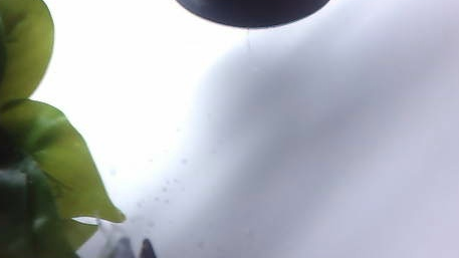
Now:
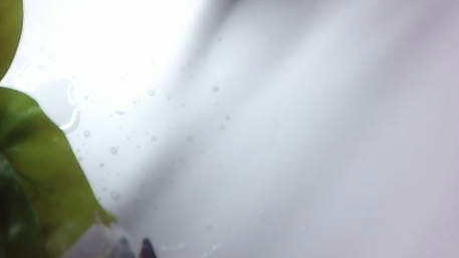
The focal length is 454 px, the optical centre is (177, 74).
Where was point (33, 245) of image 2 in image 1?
[55, 235]
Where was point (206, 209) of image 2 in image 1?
[198, 228]
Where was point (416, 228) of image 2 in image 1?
[391, 248]
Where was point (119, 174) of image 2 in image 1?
[117, 194]
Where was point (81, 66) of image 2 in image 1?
[84, 93]
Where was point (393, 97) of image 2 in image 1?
[370, 128]
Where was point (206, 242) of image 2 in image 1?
out of view
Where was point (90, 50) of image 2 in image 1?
[93, 78]
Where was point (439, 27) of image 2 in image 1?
[411, 66]
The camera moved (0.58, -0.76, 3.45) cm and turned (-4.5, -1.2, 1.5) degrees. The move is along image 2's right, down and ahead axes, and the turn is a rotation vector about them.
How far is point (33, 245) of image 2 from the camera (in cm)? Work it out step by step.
In image 1: (55, 235)
Lens distortion: small
Without the rotation = (55, 235) rotated by (4.5, 1.2, -1.5) degrees = (72, 198)
Disparity in y = 198 − 245 = -47 px
Pixels from centre = 198 − 74 = 124 px
Depth = (focal length × move down − pixels from centre × move ahead) ÷ disparity = (454 × (-0.76) − 124 × 3.45) ÷ (-47) = (-345.04 − 427.8) ÷ (-47) = -772.84 ÷ (-47) = 16.4 cm
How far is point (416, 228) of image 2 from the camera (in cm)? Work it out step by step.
In image 1: (391, 248)
Lens distortion: small
Without the rotation = (391, 248) rotated by (4.5, 1.2, -1.5) degrees = (401, 204)
Disparity in y = 204 − 228 = -24 px
Pixels from centre = 204 − 74 = 130 px
Depth = (focal length × move down − pixels from centre × move ahead) ÷ disparity = (454 × (-0.76) − 130 × 3.45) ÷ (-24) = (-345.04 − 448.5) ÷ (-24) = -793.54 ÷ (-24) = 33.1 cm
